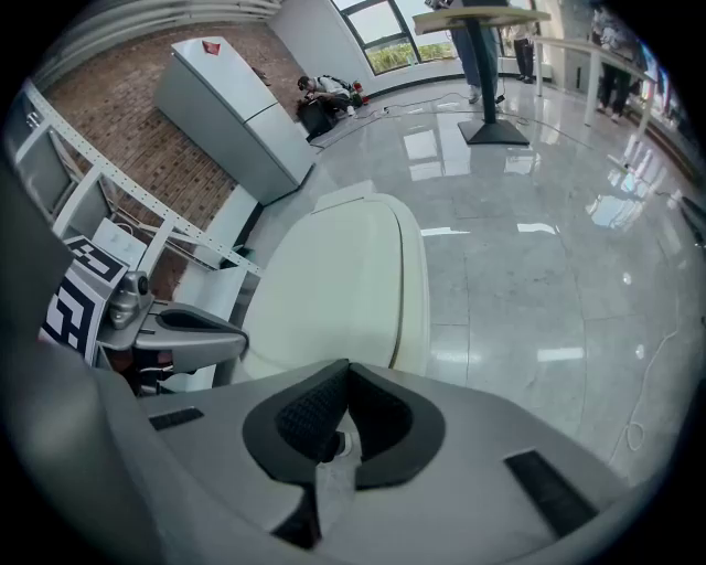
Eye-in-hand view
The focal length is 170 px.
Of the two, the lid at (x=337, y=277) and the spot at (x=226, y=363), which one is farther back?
The spot at (x=226, y=363).
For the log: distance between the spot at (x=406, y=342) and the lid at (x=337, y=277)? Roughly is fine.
8 cm.
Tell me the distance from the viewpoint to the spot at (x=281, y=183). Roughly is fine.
124 cm.
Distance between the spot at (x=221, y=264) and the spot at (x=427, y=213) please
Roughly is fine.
147 cm.
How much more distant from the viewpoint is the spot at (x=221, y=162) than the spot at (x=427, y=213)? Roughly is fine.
41 cm.
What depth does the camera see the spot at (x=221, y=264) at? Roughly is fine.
116 cm.
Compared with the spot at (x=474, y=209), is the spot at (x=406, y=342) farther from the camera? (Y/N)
N.
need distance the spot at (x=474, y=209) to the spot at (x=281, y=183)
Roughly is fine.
139 cm.
